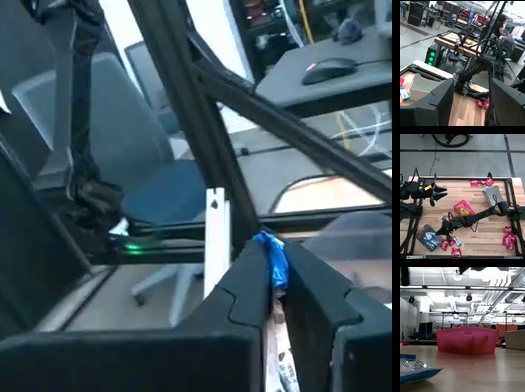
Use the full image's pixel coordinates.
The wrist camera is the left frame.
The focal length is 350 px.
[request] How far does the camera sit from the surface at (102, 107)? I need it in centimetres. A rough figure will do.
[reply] About 156 centimetres
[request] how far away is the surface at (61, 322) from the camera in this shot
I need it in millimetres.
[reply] About 1969 millimetres
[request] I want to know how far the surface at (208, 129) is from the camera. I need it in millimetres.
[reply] About 351 millimetres
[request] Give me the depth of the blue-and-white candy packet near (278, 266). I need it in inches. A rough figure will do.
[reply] About 4 inches
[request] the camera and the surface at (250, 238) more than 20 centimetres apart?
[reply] Yes
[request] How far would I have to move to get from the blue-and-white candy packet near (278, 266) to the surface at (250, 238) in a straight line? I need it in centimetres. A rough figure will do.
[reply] About 32 centimetres
